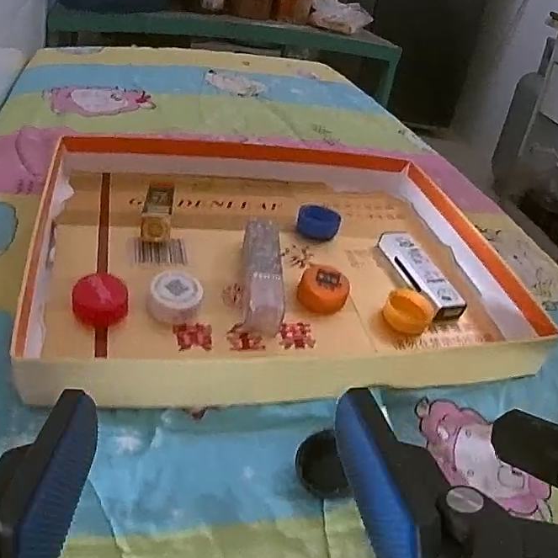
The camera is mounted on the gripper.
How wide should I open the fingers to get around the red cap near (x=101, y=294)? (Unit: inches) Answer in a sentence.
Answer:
The red cap near (x=101, y=294) is approximately 1.2 in in width.
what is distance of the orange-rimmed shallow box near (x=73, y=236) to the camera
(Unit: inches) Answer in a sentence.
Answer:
The range from the camera to the orange-rimmed shallow box near (x=73, y=236) is 12.2 in.
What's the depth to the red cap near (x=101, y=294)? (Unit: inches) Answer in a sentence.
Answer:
The distance between the lens and the red cap near (x=101, y=294) is 10.3 in.
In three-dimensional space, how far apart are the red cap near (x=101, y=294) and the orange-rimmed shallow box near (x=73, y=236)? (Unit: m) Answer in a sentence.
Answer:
The vector from the red cap near (x=101, y=294) to the orange-rimmed shallow box near (x=73, y=236) has a length of 0.064 m.
